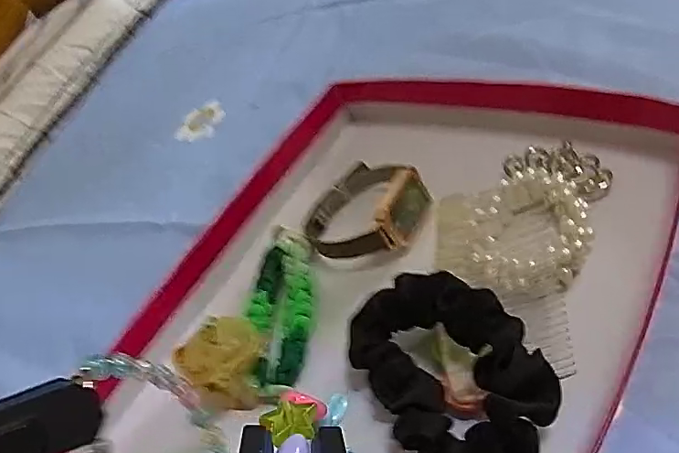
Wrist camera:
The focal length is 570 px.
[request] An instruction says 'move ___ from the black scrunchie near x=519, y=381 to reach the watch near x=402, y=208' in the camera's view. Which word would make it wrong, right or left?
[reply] Right.
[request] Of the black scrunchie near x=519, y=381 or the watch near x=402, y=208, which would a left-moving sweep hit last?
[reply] The watch.
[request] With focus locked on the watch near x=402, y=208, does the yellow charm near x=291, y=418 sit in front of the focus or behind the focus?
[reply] In front of the focus.
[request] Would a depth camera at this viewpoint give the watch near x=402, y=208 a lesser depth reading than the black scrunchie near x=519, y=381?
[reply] No.
